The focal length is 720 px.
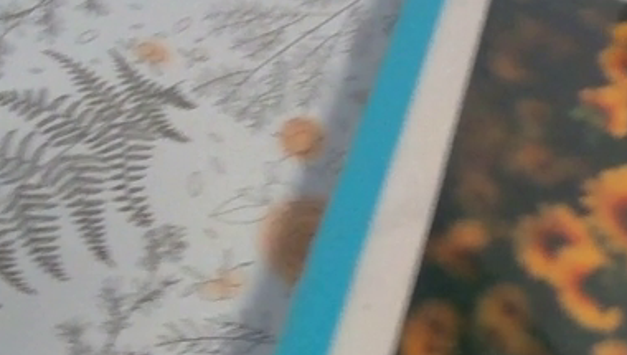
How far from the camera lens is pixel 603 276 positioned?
312 mm

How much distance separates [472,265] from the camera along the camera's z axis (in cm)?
30.1

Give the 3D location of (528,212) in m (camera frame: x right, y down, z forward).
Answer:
(0.099, 0.016, 0.323)

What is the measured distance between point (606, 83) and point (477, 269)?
5.85 inches

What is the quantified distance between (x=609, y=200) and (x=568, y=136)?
3.9cm

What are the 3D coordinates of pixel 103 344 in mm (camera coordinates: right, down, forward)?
(-77, 62, 265)

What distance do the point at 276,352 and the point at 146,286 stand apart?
6.1 centimetres

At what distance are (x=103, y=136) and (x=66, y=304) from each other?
0.079 m

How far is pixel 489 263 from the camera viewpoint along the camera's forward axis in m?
0.303

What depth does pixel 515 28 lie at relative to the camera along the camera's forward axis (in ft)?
1.271

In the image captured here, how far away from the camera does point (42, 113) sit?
315 millimetres

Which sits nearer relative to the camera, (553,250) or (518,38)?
(553,250)

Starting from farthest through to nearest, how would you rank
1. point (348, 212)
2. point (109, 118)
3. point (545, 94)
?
1. point (545, 94)
2. point (109, 118)
3. point (348, 212)

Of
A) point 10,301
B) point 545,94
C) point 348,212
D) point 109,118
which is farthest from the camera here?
point 545,94

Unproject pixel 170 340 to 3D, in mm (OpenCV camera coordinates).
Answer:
(-54, 62, 271)

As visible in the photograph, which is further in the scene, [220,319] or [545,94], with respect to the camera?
[545,94]

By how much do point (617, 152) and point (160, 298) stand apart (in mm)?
234

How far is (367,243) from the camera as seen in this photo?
296mm

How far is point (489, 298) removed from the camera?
29.4 cm

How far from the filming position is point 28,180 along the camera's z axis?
296mm

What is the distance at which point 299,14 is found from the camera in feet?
1.242

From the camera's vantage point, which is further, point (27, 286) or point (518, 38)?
point (518, 38)

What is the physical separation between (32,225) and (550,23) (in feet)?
0.937
